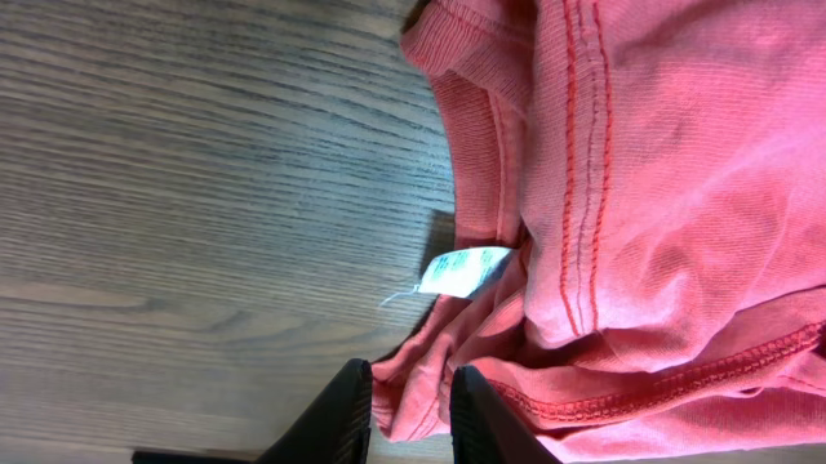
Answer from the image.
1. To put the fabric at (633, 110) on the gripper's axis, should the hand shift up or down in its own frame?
up
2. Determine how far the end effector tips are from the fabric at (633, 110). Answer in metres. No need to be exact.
0.08 m
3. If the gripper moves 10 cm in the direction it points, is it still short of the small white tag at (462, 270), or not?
no
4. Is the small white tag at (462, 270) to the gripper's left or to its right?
right
